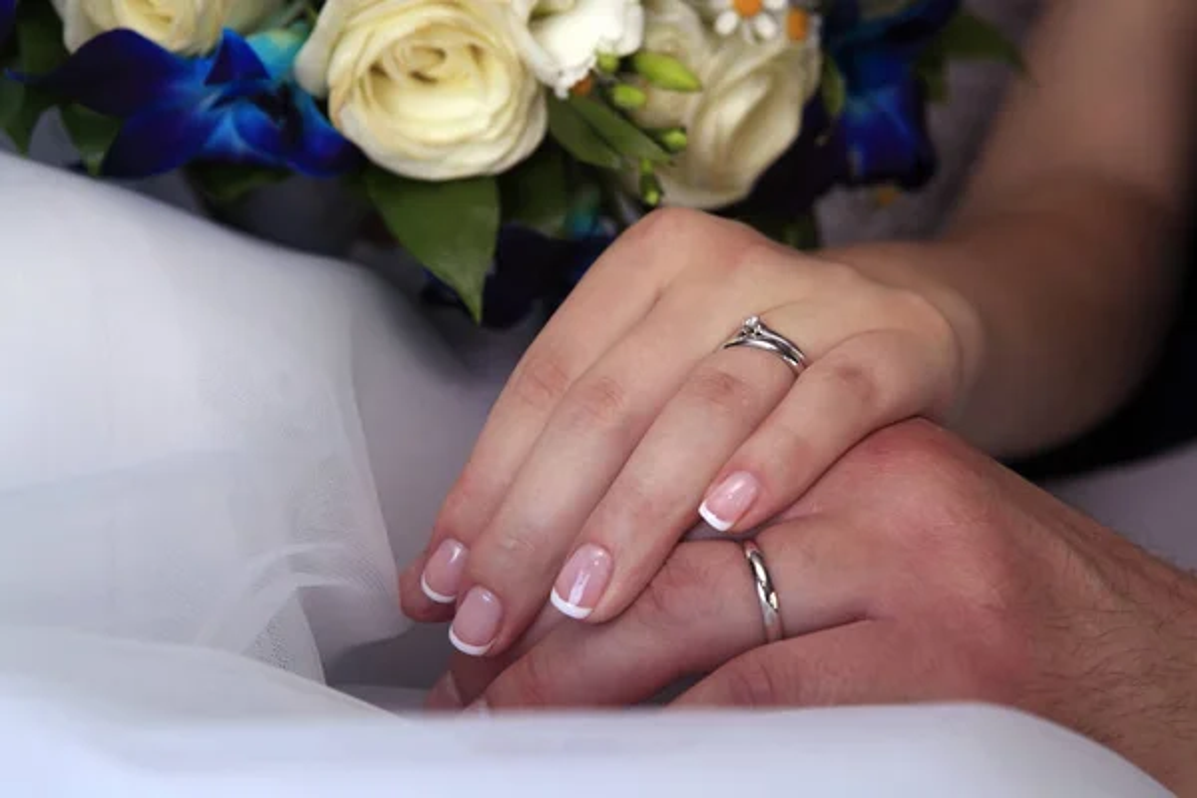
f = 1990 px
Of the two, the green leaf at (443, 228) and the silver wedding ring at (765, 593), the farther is the green leaf.
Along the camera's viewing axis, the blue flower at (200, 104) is 0.42 meters out.
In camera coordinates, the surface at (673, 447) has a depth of 0.37 meters.
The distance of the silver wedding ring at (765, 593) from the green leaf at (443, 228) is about 0.11 meters.
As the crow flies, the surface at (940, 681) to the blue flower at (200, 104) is 0.19 meters.
